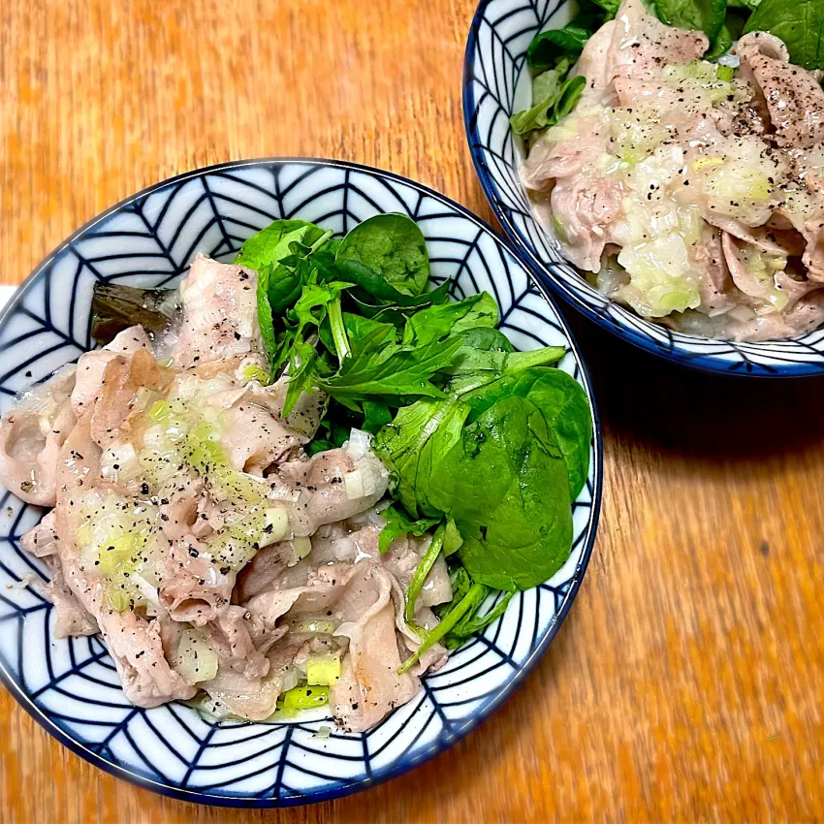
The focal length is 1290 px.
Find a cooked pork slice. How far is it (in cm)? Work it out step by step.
Position in the image: (368, 652)
Opposite edges: (368, 728), (370, 563)
Span in the image = √((370 − 368)² + (728 − 563)²) = 165 px
Real span ≈ 5.2 cm
Depth = focal length × real span / span in the image = 1290 × 5.2 / 165 = 40.7 cm
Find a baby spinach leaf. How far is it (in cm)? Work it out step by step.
Position in the image: (506, 496)
Opposite edges: (494, 403), (518, 587)
Span in the image = √((518 − 494)² + (587 − 403)²) = 186 px
Real span ≈ 5.8 cm
Depth = focal length × real span / span in the image = 1290 × 5.8 / 186 = 40.2 cm
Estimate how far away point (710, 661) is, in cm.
47.5
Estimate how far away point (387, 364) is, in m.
0.41
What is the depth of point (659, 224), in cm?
45.6
